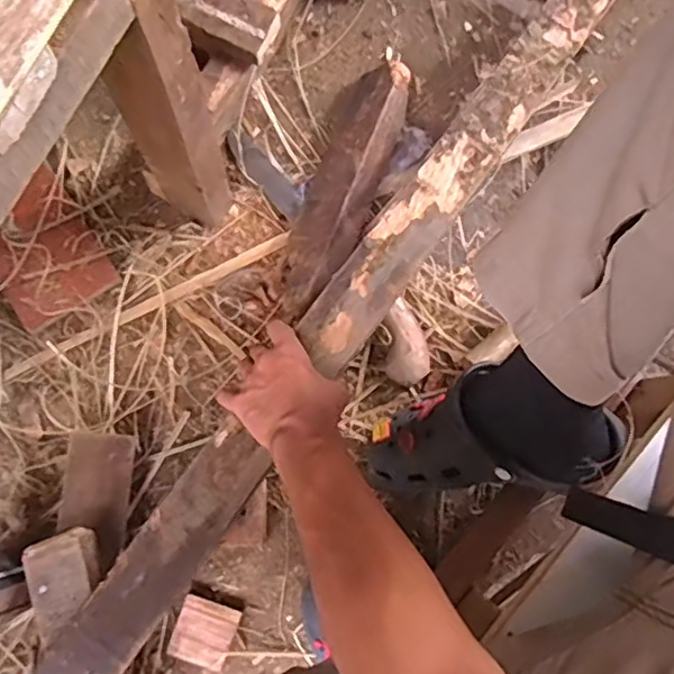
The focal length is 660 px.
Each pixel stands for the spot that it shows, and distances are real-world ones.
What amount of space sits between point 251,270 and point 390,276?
0.189m

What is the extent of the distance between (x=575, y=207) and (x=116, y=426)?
0.508 metres

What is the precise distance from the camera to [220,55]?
2.340ft

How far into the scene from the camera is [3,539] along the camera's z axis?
2.196ft

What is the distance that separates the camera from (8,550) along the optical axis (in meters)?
0.660

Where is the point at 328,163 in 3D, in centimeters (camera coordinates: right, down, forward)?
(-0.9, -19.4, 73.9)

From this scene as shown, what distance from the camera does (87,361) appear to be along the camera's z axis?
71.9 cm

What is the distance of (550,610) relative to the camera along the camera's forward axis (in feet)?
1.534

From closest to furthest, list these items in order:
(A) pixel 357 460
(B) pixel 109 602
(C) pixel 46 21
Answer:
(C) pixel 46 21 < (B) pixel 109 602 < (A) pixel 357 460

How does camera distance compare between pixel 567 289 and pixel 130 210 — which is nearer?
pixel 567 289

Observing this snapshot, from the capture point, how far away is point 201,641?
0.648 metres

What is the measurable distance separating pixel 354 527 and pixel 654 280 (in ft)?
0.809

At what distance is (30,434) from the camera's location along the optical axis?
0.718 metres

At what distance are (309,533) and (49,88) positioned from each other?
11.45 inches

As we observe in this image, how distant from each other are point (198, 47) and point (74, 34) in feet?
1.364

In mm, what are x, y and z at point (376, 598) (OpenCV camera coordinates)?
(21, 136, 346)

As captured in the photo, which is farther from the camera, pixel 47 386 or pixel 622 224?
pixel 47 386

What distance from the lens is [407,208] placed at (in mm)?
654

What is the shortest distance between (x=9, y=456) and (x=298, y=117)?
1.642 feet

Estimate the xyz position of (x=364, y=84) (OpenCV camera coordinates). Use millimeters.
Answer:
(32, -298, 783)

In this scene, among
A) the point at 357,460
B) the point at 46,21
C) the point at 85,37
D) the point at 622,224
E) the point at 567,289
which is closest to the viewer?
the point at 46,21

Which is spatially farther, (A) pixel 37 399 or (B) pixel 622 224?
(A) pixel 37 399

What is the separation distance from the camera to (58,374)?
0.718 meters
